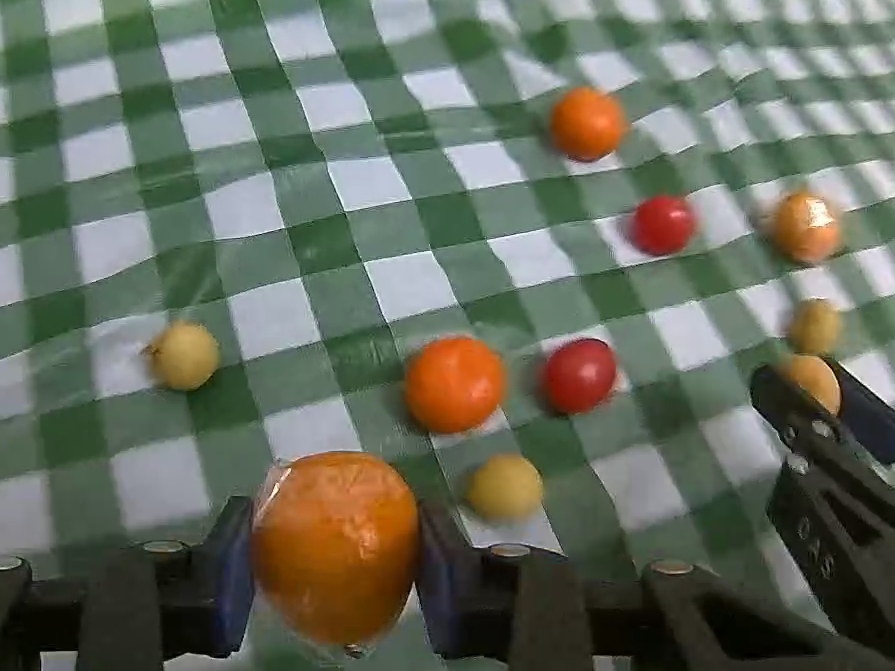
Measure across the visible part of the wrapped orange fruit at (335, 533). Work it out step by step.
Real size ≈ 3.8 cm
Edge pixels: (321, 646), (347, 451)
Size in the image = √((347 - 321)² + (646 - 451)²) = 197 px
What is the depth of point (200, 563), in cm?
10.6
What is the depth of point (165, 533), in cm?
25.4
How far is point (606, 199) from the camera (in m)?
0.350
